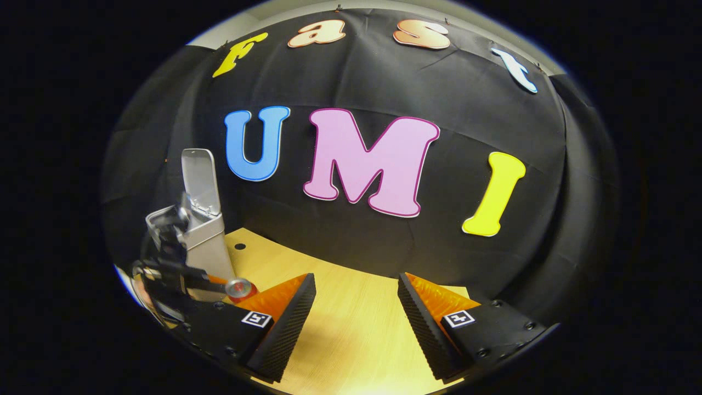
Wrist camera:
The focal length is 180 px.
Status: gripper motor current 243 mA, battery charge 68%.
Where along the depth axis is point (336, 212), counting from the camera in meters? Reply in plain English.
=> It's 0.514 meters away.
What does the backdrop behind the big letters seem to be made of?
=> Black fabric
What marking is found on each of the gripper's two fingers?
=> Each finger has a small square black-and-white marker on it.
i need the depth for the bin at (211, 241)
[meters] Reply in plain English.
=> 0.317 meters, roughly.
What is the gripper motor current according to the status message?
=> 243 mA
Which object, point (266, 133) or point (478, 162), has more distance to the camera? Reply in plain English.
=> Point (266, 133) is further.
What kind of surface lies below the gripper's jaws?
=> A light wood-coloured tabletop lies below the jaws.
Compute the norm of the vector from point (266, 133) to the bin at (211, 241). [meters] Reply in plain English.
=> Roughly 0.401 meters in a straight line.
